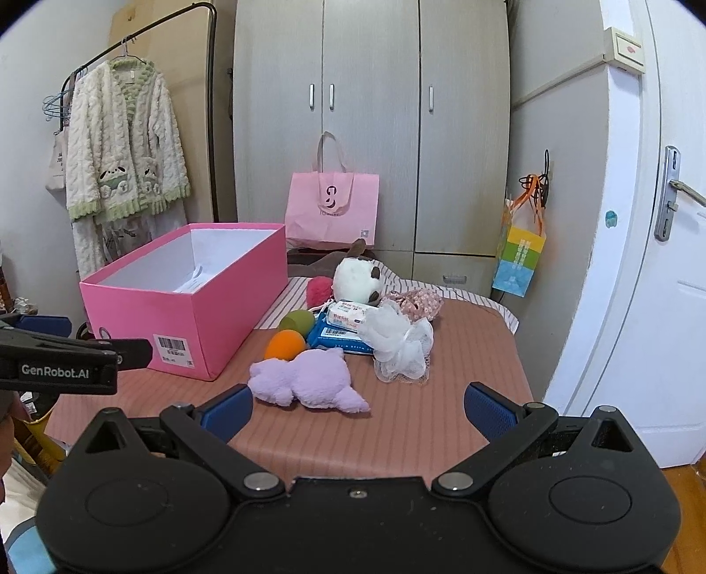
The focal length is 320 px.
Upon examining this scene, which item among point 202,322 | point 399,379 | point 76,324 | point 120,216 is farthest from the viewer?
point 76,324

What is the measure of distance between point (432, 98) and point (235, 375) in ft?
3.634

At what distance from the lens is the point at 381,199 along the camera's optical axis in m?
1.154

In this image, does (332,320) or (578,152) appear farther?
(578,152)

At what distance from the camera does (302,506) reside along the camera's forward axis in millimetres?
51

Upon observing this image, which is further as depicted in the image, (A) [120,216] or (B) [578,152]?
(A) [120,216]

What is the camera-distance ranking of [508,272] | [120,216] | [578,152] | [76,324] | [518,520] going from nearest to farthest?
1. [518,520]
2. [578,152]
3. [508,272]
4. [120,216]
5. [76,324]

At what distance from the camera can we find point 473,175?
1088 millimetres

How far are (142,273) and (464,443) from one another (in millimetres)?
499

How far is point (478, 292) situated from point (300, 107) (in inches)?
39.99

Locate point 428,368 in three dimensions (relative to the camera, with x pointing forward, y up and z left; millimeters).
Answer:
(369, -64, -82)

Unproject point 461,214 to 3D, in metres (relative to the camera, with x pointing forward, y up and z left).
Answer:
(1.163, 0.370, -0.396)

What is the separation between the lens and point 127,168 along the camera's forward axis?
0.889 m

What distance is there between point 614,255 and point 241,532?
0.771 meters

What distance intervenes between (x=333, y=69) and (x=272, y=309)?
962 millimetres

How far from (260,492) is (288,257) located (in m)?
1.111

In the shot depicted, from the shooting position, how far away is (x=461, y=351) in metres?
0.410

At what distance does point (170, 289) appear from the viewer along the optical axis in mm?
519

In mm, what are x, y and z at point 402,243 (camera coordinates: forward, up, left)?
(1231, 264, -172)

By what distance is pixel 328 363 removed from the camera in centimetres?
32.8

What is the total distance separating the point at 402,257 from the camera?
1.260m

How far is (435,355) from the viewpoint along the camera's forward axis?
1.320 feet
